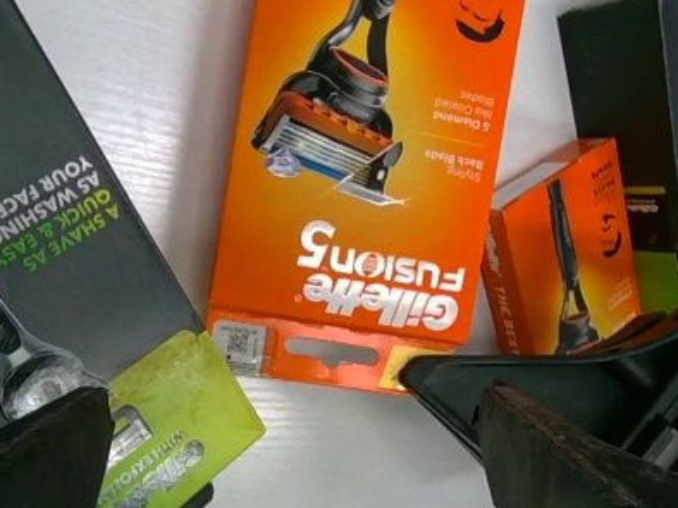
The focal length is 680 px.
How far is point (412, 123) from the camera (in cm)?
25.1
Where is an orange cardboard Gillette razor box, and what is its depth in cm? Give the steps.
Location: (389, 0)
Edge pixels: (240, 114), (498, 154)
Apparent span = sqrt((498 - 240)^2 + (154 - 114)^2) = 261 px
Physical span ≈ 9.9 cm
Depth = focal length * physical span / apparent span = 680 * 9.9 / 261 = 25.8 cm
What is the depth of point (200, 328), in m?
0.20
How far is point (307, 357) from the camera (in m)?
0.26
